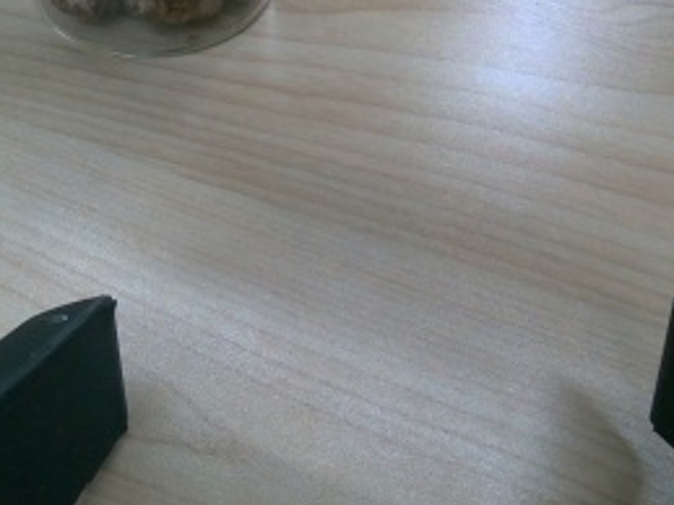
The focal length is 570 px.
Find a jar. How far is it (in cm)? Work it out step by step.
Location: (128, 11)
Endpoints: (42, 11), (261, 11)
Size in pixels = 261 - 42 = 219 px
True size ≈ 5.4 cm
Distance = focal length × true size / size in pixels = 570 × 5.4 / 219 = 14.1 cm
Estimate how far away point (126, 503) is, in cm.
9.0
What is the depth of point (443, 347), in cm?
10.7
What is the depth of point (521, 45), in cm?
15.3
